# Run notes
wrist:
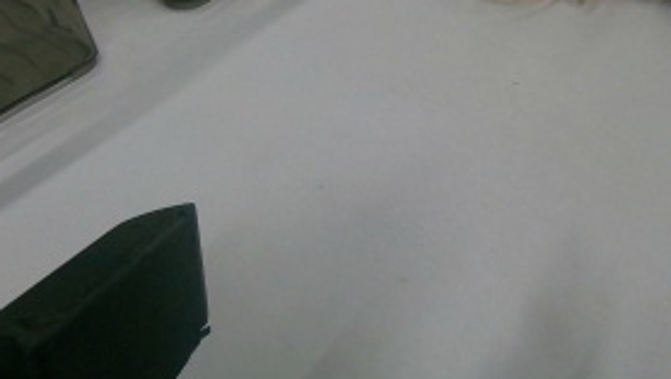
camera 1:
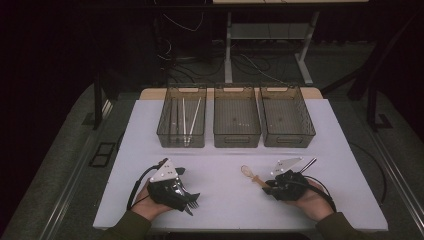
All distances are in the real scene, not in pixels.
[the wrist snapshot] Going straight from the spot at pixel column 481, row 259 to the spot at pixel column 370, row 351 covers 1.6 inches.
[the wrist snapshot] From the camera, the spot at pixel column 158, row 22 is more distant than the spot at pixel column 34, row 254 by 2.5 inches.
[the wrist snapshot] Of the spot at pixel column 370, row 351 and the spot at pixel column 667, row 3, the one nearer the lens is the spot at pixel column 370, row 351.
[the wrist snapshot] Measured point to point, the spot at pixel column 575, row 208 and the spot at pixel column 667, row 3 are 5.6 inches apart.
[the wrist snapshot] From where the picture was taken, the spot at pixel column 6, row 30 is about 6.6 inches away.
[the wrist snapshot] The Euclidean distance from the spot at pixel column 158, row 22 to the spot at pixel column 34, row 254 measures 4.1 inches.
